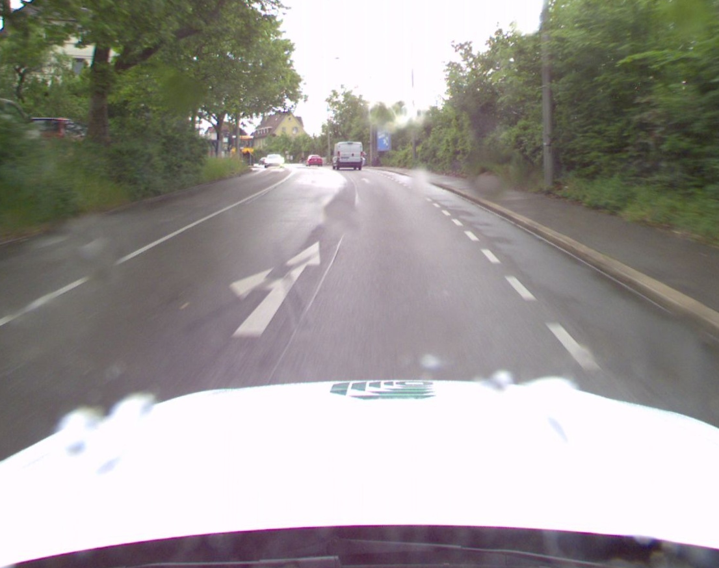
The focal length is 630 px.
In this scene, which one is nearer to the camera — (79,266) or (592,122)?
(79,266)

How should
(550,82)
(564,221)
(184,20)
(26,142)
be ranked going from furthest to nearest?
(184,20) > (550,82) > (26,142) > (564,221)

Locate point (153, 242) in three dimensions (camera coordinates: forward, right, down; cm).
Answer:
(1051, -336, -73)

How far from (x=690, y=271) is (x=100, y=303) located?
6.17 metres

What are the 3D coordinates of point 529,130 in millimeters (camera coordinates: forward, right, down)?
(19745, 5536, -4887)

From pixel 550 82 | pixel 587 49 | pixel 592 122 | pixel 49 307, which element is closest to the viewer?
pixel 49 307

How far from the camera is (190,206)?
56.8 feet

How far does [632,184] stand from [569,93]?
375 cm

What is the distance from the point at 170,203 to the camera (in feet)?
62.2

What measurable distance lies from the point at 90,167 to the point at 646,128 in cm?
1489

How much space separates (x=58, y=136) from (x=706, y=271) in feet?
56.8

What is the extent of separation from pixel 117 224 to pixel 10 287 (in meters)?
6.45

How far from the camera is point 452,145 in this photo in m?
32.8

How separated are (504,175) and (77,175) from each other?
1415 cm

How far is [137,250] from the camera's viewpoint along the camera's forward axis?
9744mm

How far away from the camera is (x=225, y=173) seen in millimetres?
32417

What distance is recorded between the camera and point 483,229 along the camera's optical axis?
11558mm

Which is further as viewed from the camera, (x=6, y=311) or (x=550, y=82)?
(x=550, y=82)

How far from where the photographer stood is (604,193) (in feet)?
42.2

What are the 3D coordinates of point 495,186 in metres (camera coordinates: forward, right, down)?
(20.72, 4.55, -3.23)

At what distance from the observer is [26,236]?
1242 centimetres

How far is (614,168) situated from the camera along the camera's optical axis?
13.9 m

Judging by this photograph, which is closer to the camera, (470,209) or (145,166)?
(470,209)
